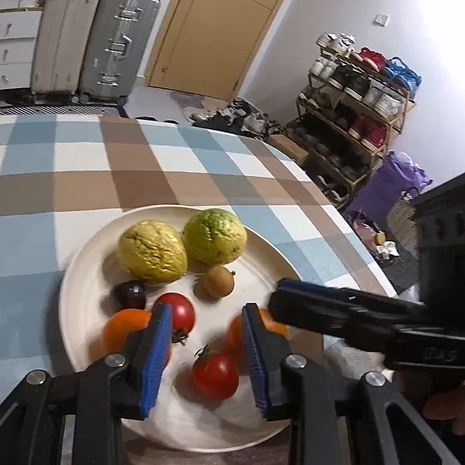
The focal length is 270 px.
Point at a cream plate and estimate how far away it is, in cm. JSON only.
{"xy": [186, 422], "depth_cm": 13.7}
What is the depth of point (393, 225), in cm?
92.5
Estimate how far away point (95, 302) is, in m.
0.17
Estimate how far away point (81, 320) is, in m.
0.15
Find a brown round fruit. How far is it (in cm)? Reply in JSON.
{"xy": [218, 280], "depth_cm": 20.3}
